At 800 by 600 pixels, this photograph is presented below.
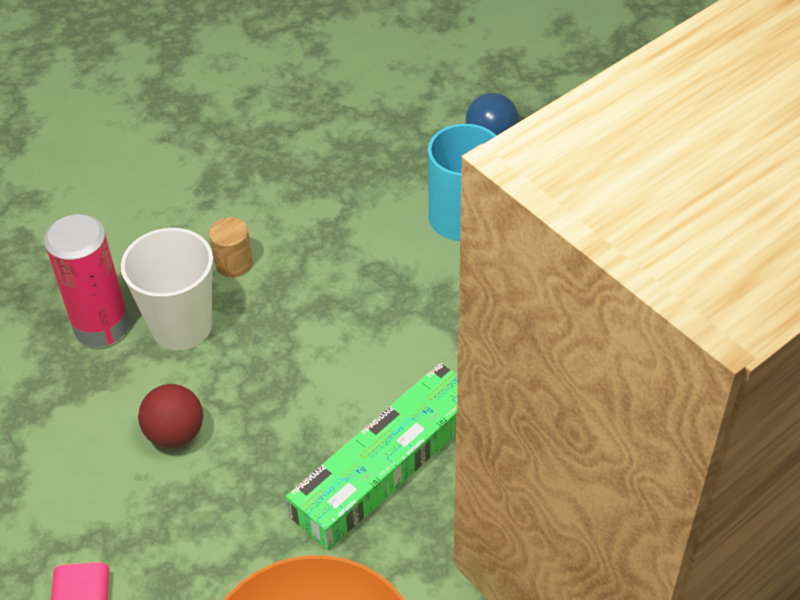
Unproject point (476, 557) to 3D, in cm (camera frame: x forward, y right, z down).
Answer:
(107.5, 6.1, 20.4)

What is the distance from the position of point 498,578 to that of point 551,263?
1.287 ft

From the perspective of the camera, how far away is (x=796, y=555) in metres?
0.992

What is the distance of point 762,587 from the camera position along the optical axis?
981 millimetres

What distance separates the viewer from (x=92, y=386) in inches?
49.27

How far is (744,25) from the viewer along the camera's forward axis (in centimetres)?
83.5

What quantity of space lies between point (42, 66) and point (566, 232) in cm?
98.3

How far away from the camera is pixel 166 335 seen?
4.119 feet

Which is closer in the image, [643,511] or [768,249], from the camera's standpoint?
[768,249]

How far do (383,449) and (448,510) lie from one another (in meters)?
0.076

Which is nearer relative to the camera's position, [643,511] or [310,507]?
[643,511]

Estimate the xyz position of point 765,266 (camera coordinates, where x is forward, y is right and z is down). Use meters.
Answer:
(0.709, 0.191, -0.018)

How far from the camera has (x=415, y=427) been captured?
117.2 centimetres

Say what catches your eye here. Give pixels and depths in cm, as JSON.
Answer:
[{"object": "cup", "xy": [171, 272], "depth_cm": 128.1}, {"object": "box", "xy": [377, 459], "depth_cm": 115.1}]

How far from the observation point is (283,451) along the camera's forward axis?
3.942 feet

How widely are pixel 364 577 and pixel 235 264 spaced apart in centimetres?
36.9

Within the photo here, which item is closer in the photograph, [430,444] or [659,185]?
[659,185]

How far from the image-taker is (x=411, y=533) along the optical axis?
3.759ft
